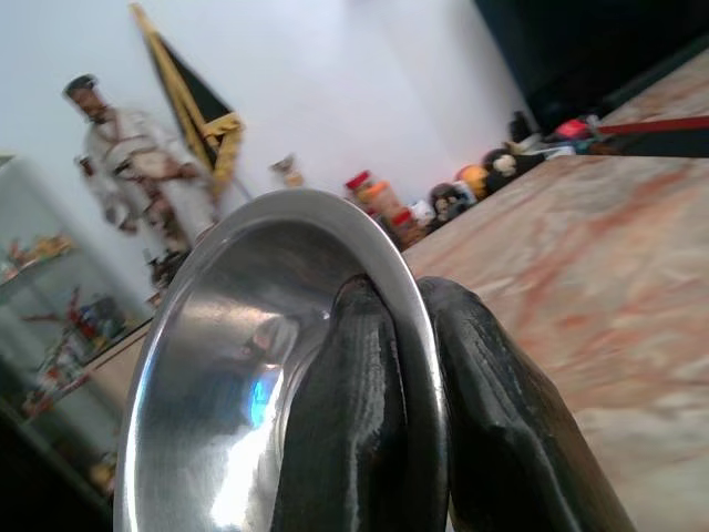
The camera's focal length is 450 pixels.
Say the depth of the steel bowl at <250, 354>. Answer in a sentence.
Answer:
The steel bowl at <250, 354> is at a depth of 6 inches.
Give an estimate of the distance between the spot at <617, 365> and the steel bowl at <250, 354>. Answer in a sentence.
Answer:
The spot at <617, 365> and the steel bowl at <250, 354> sit about 11 inches from each other.
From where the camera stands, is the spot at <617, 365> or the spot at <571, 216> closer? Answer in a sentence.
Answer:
Between the spot at <617, 365> and the spot at <571, 216>, the lens is nearest to the spot at <617, 365>.
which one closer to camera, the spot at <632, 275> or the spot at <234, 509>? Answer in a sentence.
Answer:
Weighing the spot at <632, 275> against the spot at <234, 509> for camera distance, the nearer is the spot at <234, 509>.
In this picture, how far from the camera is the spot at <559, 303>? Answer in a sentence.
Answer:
Seen from the camera, the spot at <559, 303> lies at a depth of 17 inches.
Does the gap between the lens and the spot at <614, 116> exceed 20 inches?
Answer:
yes
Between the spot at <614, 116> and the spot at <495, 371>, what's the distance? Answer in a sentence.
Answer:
The distance from the spot at <614, 116> to the spot at <495, 371> is 40 inches.
